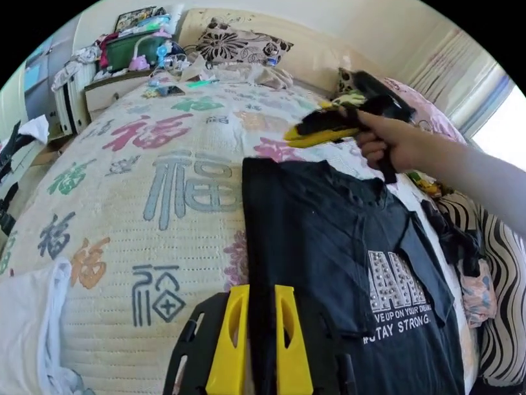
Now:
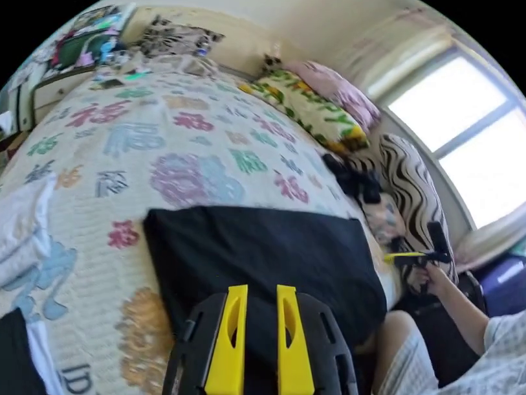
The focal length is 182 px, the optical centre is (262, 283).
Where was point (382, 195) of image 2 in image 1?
[480, 264]
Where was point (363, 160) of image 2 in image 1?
[457, 206]
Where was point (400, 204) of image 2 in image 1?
[494, 275]
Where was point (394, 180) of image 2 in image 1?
[491, 242]
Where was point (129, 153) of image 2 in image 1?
[186, 219]
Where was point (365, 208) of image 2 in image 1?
[464, 281]
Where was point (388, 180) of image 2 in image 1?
[484, 241]
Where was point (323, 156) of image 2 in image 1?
[422, 204]
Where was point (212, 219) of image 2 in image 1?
hidden
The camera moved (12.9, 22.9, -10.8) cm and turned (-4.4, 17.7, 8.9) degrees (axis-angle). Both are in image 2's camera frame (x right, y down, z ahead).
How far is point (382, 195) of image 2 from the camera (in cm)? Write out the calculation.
In image 1: (480, 264)
Lens distortion: too large to triangulate
Depth ≈ 87.7 cm
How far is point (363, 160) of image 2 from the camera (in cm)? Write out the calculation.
In image 1: (457, 206)
Lens distortion: too large to triangulate
Depth ≈ 112.9 cm
